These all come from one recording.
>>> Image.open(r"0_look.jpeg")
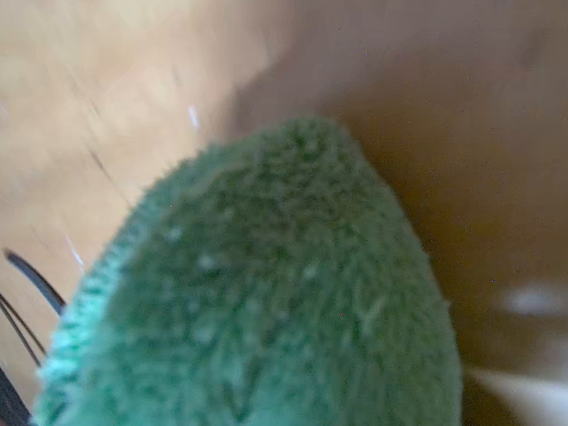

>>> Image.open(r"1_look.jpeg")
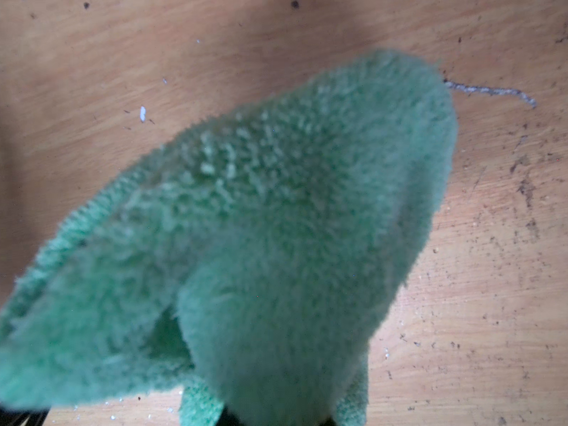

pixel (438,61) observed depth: 13 cm
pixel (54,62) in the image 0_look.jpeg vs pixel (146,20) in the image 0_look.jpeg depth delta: 5 cm
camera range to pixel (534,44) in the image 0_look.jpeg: 5 cm
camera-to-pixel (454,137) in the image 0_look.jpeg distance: 7 cm
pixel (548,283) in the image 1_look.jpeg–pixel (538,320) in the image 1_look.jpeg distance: 2 cm
